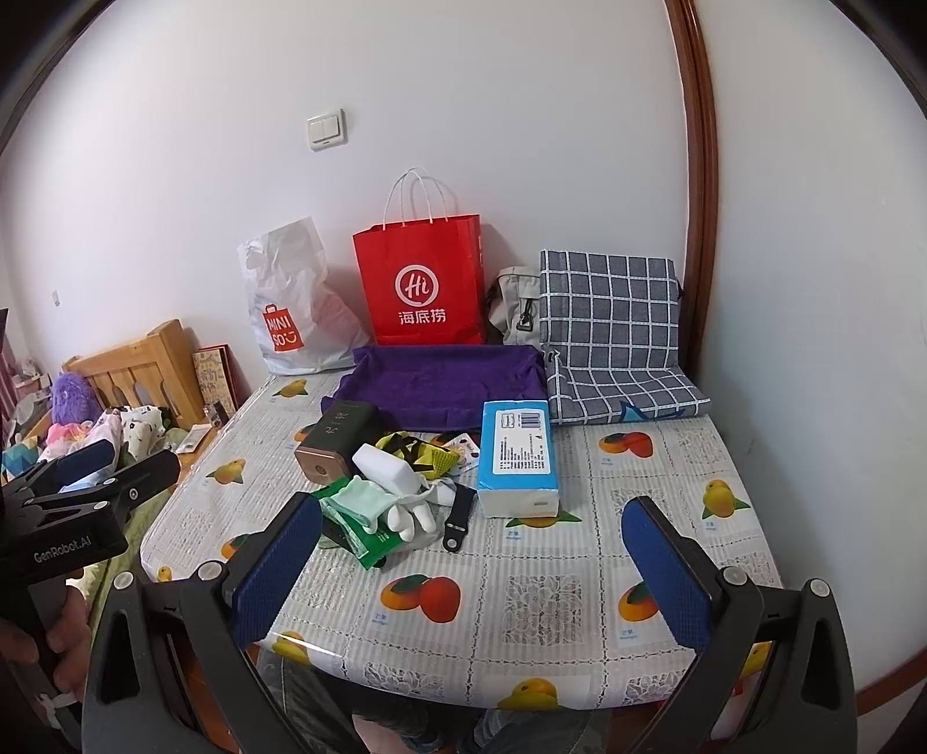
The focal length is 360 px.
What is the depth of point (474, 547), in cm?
37.5
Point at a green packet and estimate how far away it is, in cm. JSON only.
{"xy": [377, 540], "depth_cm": 36.0}
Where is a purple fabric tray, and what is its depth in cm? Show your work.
Pixel: (444, 385)
Edge pixels: (337, 388), (547, 388)
Size in pixels = 547 - 337 = 210 px
Actual size: about 36.0 cm
Depth = focal length * actual size / size in pixels = 360 * 36.0 / 210 = 61.7 cm
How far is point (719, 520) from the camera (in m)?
0.347
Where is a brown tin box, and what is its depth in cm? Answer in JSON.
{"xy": [335, 441], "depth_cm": 44.7}
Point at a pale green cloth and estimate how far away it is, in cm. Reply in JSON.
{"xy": [360, 500], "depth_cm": 38.6}
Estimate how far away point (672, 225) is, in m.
0.645
